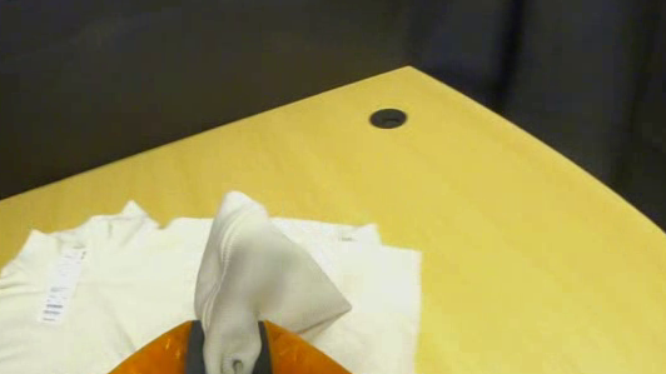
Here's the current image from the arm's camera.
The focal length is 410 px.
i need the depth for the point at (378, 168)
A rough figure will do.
~508 millimeters
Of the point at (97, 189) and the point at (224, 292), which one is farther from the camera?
the point at (97, 189)
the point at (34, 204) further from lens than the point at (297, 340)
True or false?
true
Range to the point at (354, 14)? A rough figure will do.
~570 millimeters
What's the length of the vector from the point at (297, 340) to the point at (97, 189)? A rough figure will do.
~501 millimeters
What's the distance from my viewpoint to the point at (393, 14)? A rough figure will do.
~607 millimeters
